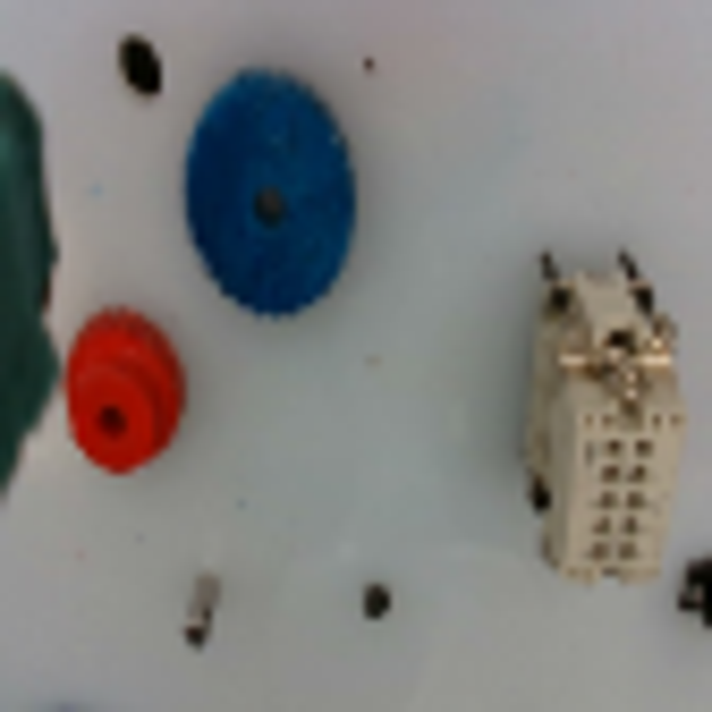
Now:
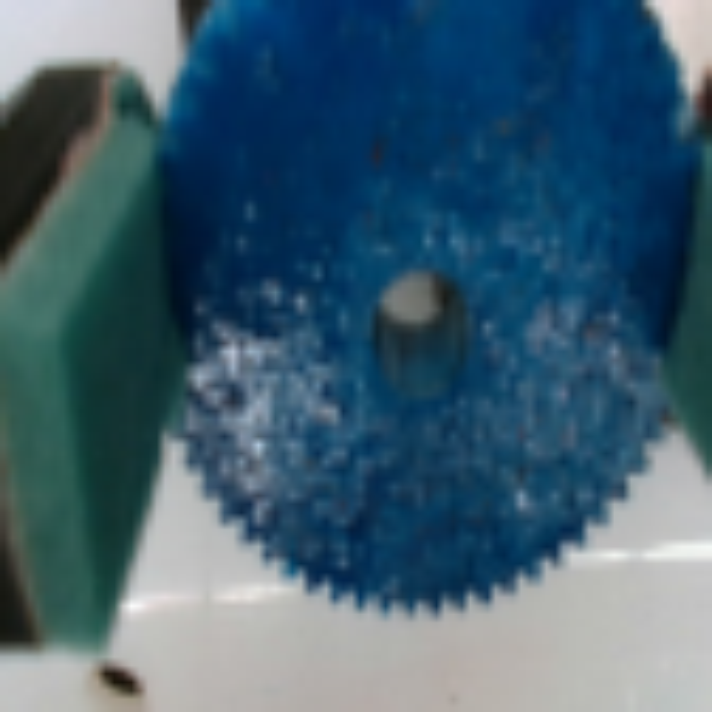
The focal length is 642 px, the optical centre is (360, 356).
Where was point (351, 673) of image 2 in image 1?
out of view
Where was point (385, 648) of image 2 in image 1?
out of view
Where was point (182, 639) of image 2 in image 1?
out of view
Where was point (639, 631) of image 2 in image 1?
out of view
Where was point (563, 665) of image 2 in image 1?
out of view
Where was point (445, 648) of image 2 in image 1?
out of view
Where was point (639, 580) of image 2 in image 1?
out of view
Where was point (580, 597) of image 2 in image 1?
out of view
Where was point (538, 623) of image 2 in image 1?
out of view
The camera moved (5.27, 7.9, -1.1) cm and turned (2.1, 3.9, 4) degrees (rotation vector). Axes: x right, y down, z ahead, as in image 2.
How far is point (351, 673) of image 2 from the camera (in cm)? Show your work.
Match in image 1: out of view, so can't triangulate
Depth ≈ 35.4 cm
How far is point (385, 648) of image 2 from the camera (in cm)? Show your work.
Match in image 1: out of view, so can't triangulate
Depth ≈ 35.0 cm
